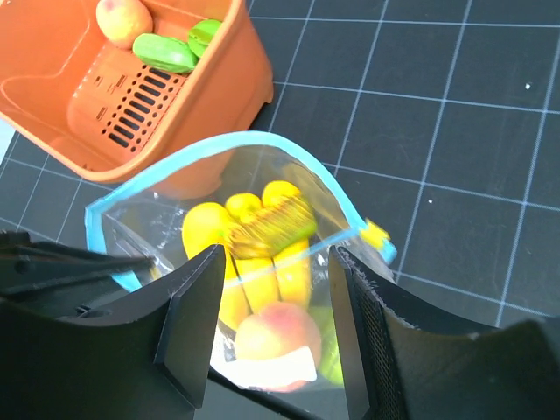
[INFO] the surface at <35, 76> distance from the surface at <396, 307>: 65.3 cm
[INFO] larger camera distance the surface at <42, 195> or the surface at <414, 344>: the surface at <42, 195>
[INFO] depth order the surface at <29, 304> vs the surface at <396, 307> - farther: the surface at <29, 304>
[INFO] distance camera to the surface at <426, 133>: 41.0 cm
